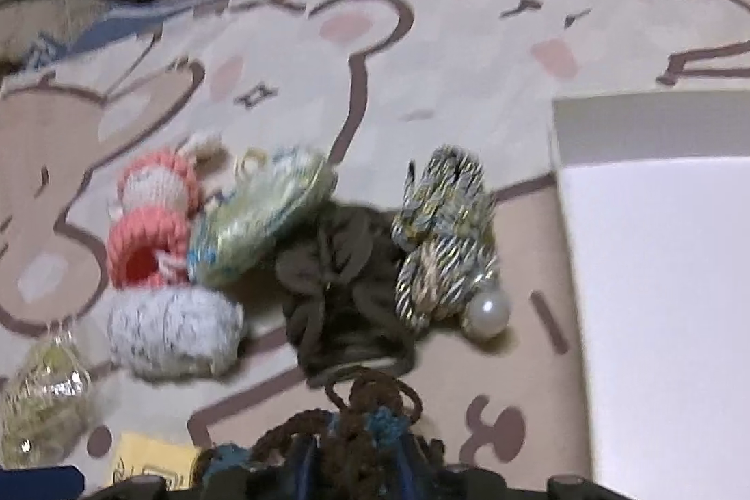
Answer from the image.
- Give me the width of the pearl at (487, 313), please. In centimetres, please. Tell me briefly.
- A gripper closing on the pearl at (487, 313) needs an opening of about 2.3 cm.
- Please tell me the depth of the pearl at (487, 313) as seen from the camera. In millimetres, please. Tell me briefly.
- Measured from the camera, the pearl at (487, 313) is 209 mm away.
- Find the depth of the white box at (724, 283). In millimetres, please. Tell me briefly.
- The distance between the lens and the white box at (724, 283) is 198 mm.
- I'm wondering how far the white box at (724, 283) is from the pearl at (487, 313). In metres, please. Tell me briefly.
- The estimated distance from the white box at (724, 283) to the pearl at (487, 313) is 0.122 m.
